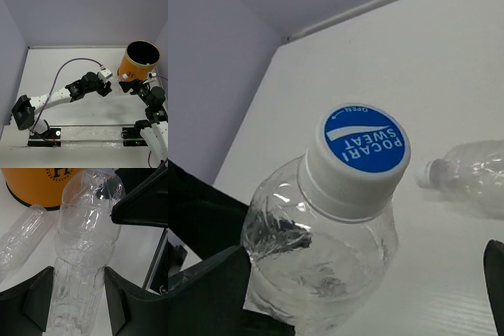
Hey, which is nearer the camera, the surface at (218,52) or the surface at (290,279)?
surface at (290,279)
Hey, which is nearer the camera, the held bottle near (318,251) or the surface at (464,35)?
held bottle near (318,251)
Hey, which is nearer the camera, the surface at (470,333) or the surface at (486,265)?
surface at (486,265)
